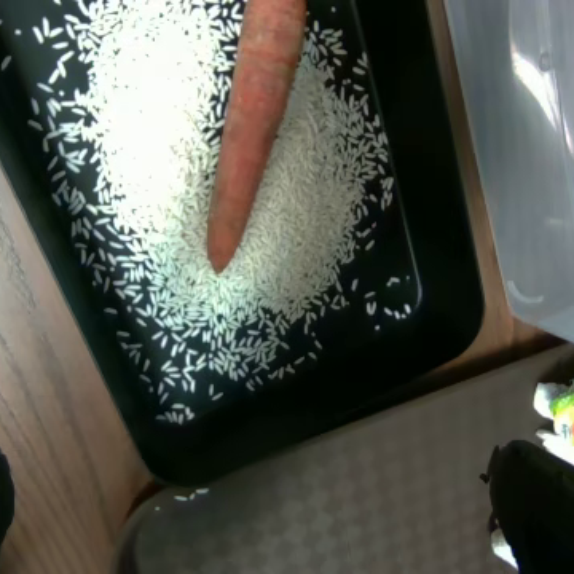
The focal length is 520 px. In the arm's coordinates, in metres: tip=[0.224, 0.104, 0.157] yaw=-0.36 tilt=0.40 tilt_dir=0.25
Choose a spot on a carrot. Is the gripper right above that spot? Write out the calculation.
Carrot: at (251, 126)
Spot straight below the gripper: (133, 281)
Offset right in the picture ≈ 0.051 m
Offset up in the picture ≈ 0.071 m
Picture right, in the arm's axes = (cos(yaw), sin(yaw)) = (cos(-0.36), sin(-0.36)) = (0.936, -0.352)
Picture up, in the arm's axes = (-sin(yaw), cos(yaw)) = (0.352, 0.936)
Move = offset right × picture right + offset up × picture up = 0.051 × (0.936, -0.352) + 0.071 × (0.352, 0.936) = (0.073, 0.049) m
New position = tip + move = (0.224, 0.104) + (0.073, 0.049) = (0.297, 0.153) m
Distance to move = √(0.073² + 0.049²) = 0.088 m
Lined up (within 0.02 m)? 0.088 ≥ 0.02, so no
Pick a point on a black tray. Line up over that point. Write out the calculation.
Black tray: at (434, 303)
Spot straight below the gripper: (133, 281)
Offset right in the picture ≈ 0.166 m
Offset up in the picture ≈ -0.021 m
Picture right, in the arm's axes = (cos(yaw), sin(yaw)) = (cos(-0.36), sin(-0.36)) = (0.936, -0.352)
Picture up, in the arm's axes = (-sin(yaw), cos(yaw)) = (0.352, 0.936)
Move = offset right × picture right + offset up × picture up = 0.166 × (0.936, -0.352) + (-0.021) × (0.352, 0.936) = (0.148, -0.078) m
New position = tip + move = (0.224, 0.104) + (0.148, -0.078) = (0.372, 0.026) m
Distance to move = √(0.148² + (-0.078)²) = 0.167 m
Already lined up (within 0.02 m)? 0.167 ≥ 0.02, so no
